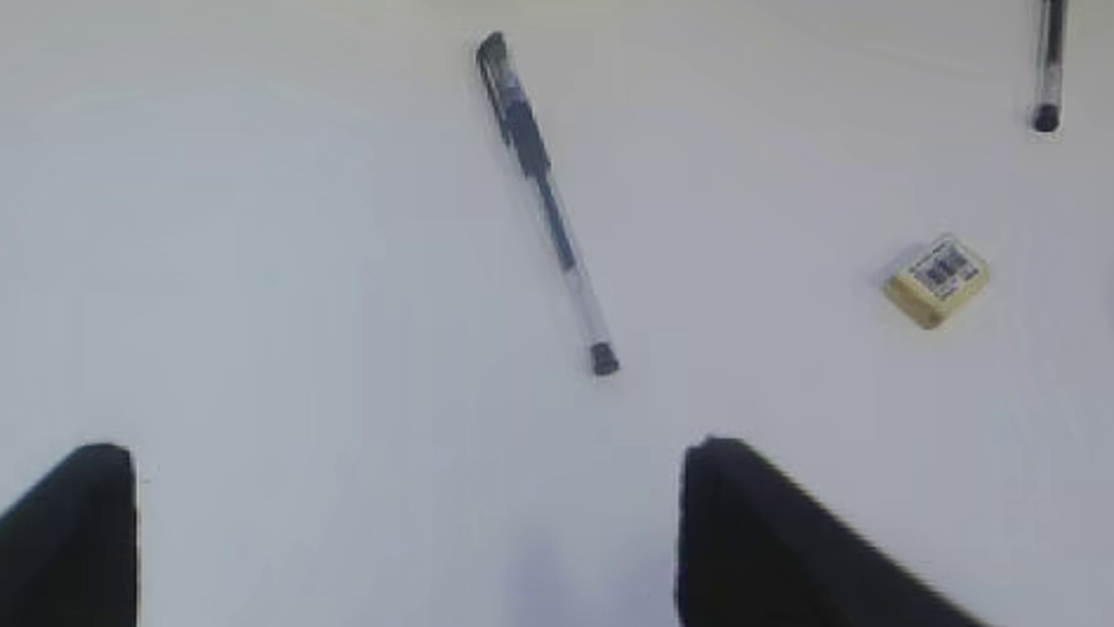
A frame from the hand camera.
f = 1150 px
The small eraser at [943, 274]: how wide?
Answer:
My estimate is 23 millimetres.
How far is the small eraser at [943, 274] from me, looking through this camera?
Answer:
Approximately 412 millimetres.
